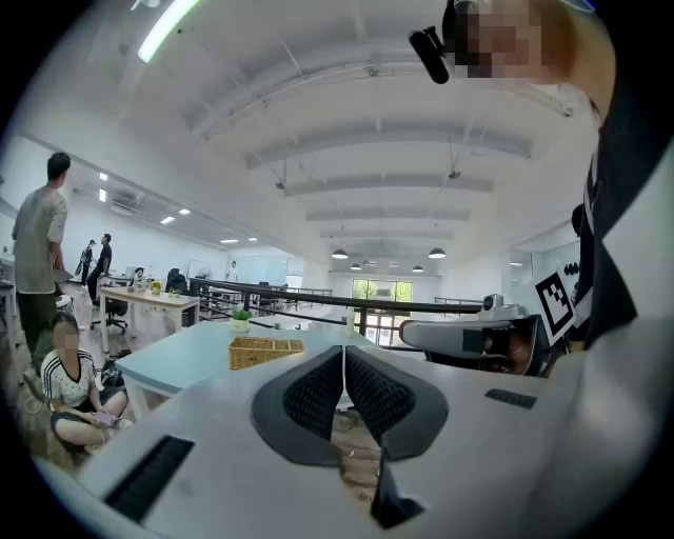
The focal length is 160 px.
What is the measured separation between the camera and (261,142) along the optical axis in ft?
7.61

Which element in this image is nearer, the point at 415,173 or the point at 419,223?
the point at 415,173

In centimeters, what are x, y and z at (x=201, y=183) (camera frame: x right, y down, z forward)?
(-235.9, -146.5, 202.2)

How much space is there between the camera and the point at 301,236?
5.36 metres

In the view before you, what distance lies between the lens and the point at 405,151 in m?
2.53

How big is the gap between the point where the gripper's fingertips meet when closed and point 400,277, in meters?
6.58

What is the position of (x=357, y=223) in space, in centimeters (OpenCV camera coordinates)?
(61.8, -156.8, 535.1)

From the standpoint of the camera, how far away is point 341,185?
373.9 centimetres

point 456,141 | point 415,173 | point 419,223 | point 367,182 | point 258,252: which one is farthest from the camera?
point 258,252

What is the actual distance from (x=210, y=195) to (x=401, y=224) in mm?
5289

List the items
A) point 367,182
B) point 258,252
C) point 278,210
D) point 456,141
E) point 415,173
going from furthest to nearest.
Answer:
point 258,252, point 278,210, point 367,182, point 415,173, point 456,141

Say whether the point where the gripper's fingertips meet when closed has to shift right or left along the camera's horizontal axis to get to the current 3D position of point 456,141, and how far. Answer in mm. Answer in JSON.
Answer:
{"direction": "right", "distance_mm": 1948}

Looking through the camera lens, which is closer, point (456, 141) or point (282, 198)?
point (456, 141)

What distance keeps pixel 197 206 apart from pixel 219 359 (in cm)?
282.1

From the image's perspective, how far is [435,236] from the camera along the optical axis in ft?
16.61

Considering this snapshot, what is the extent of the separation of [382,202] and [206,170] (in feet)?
14.01

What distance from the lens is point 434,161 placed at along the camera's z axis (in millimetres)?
2626

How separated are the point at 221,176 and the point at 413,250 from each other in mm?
6400

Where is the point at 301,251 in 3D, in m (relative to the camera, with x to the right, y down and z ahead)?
(-1.313, -0.625, 5.413)

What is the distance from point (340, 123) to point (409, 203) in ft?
9.74

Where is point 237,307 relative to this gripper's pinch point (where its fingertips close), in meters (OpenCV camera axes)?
(-0.646, 0.190, 0.773)

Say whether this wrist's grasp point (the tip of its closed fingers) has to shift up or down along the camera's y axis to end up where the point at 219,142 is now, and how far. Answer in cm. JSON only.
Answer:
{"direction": "up", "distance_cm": 238.3}

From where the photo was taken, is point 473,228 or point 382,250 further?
point 382,250

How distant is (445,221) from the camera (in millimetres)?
4354

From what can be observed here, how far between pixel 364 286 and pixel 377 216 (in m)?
2.83

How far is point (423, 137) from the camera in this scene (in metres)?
1.99

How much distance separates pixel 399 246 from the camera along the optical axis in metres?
6.03
